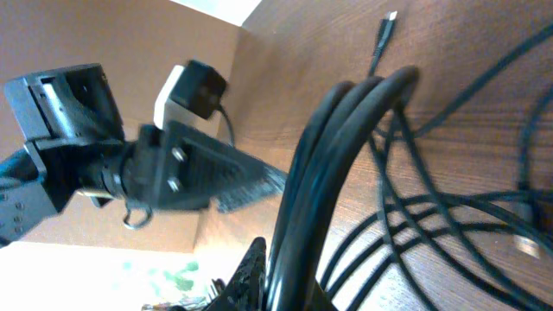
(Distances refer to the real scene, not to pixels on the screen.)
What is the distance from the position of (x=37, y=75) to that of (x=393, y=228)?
1.037 ft

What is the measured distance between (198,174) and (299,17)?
438 mm

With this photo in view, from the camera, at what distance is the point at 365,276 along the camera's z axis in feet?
0.862

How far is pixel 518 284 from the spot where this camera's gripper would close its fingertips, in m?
0.161

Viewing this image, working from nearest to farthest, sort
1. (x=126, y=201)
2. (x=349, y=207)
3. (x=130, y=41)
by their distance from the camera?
(x=126, y=201) < (x=349, y=207) < (x=130, y=41)

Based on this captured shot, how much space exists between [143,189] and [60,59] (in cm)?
82.8

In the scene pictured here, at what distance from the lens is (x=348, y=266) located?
284mm

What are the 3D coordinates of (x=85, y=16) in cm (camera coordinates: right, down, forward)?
(-54.4, -39.6, 79.9)

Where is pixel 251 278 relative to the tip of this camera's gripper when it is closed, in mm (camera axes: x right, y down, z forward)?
(-5, -5, -29)

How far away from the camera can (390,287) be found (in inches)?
9.29

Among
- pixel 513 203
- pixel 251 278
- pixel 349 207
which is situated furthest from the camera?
pixel 349 207

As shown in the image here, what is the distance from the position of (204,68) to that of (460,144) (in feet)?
0.721

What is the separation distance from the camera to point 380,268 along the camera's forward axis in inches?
9.80

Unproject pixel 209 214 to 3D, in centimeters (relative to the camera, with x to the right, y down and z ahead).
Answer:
(-19.2, 18.0, 83.5)

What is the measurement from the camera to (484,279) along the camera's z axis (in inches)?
6.93

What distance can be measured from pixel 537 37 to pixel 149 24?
3.130 feet

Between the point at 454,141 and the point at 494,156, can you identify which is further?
the point at 454,141

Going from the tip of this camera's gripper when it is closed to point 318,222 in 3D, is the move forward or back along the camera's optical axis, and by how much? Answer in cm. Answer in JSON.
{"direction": "back", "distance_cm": 3.3}

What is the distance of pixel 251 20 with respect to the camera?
86.8 cm

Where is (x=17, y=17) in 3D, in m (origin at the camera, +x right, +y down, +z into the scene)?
(-0.683, -0.364, 0.742)

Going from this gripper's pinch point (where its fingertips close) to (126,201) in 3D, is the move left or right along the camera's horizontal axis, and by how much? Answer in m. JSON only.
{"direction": "left", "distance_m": 0.112}

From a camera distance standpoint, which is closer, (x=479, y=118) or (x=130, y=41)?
(x=479, y=118)

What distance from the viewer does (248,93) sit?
0.729 metres

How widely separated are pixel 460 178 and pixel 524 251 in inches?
2.25

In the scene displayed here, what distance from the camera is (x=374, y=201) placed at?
0.271 meters

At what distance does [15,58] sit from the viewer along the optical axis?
2.469ft

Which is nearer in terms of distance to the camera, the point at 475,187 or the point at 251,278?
the point at 251,278
